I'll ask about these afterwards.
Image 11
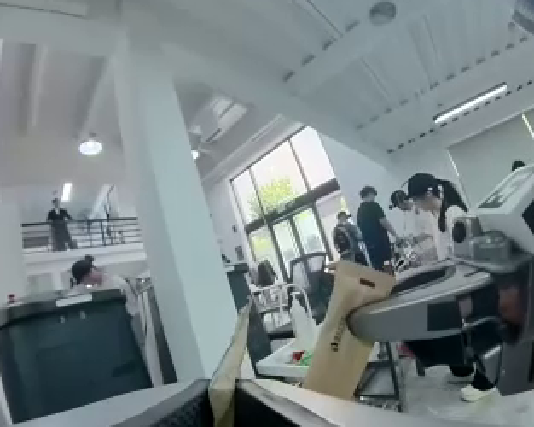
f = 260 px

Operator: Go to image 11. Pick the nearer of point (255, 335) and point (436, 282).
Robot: point (436, 282)
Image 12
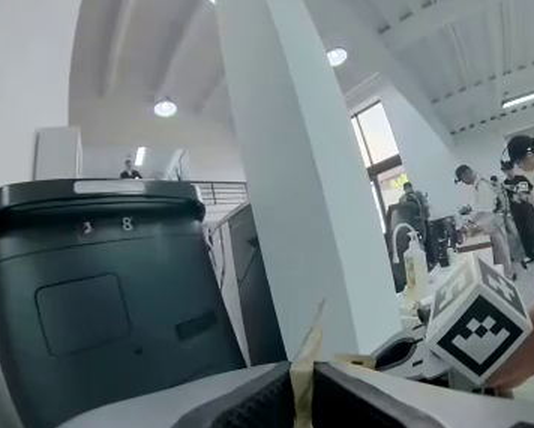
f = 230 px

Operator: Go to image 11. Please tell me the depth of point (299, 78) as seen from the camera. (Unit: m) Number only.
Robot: 2.309
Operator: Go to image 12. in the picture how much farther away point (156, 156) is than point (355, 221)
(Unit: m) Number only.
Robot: 4.718
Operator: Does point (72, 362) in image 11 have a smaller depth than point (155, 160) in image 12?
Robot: yes
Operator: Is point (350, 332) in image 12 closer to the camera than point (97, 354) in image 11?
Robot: yes
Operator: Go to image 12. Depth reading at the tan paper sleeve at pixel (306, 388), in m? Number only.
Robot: 0.082
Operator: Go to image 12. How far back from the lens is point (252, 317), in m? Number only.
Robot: 0.831
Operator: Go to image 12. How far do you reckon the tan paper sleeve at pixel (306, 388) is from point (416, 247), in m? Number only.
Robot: 0.967
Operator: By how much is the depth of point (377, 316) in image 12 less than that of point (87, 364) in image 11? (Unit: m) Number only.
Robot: 0.251
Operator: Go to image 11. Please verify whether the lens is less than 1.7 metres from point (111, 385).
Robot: yes
